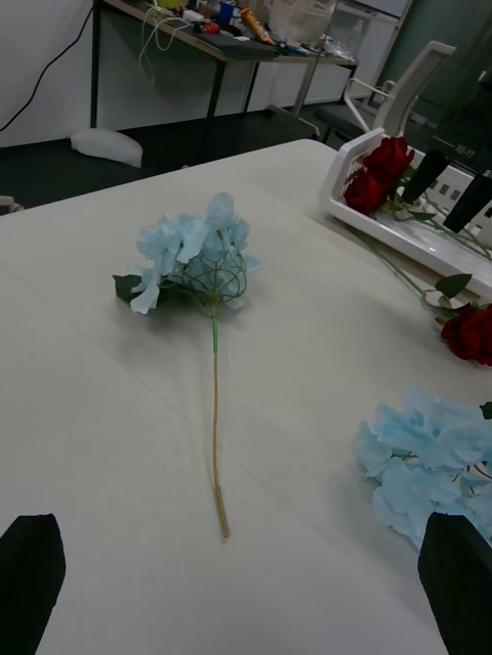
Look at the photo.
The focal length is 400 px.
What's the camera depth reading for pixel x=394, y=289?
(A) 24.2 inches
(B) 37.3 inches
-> (A)
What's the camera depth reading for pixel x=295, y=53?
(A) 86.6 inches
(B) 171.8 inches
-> (A)
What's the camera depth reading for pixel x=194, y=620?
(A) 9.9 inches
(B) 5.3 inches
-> (A)
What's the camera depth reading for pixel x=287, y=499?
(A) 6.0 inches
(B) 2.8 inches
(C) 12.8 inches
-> (C)
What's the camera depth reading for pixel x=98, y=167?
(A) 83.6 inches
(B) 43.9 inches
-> (A)
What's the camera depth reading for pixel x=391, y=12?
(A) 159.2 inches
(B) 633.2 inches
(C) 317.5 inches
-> (A)
